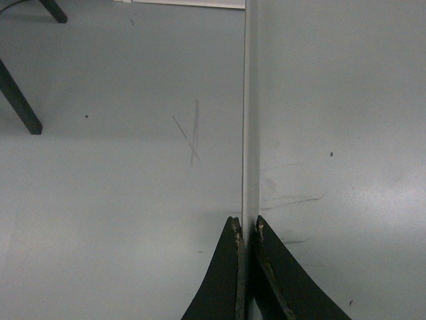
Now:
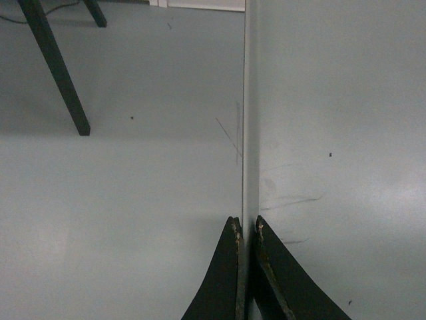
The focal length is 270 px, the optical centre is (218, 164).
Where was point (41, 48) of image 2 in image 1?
out of view
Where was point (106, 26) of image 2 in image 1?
[65, 22]
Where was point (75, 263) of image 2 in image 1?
[17, 266]
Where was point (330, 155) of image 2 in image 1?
moved
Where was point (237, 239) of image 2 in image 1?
on the gripper
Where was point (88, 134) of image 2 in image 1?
[39, 133]
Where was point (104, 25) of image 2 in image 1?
[63, 21]
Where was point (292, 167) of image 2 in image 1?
moved
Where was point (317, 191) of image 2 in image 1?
moved
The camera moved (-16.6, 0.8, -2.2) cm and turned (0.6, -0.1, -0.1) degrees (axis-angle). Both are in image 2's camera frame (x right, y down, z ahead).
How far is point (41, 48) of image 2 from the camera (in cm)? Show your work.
In image 1: out of view, so can't triangulate
Depth by eye ≈ 75.5 cm
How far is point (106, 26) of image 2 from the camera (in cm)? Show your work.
In image 1: (65, 22)
Lens distortion: small
Corrected for the turn = (65, 22) rotated by (-0.6, 0.1, 0.1) degrees = (67, 25)
Disparity in x = 67 - 106 = -39 px
Pixels from centre = 67 - 218 = -151 px
Depth = (focal length * move right - pixels from centre * move ahead) / disparity = (270 * (-16.6) - (-151) * (-2.2)) / (-39) = (-4482 - 332.2) / (-39) = -4814.2 / (-39) = 123.4 cm
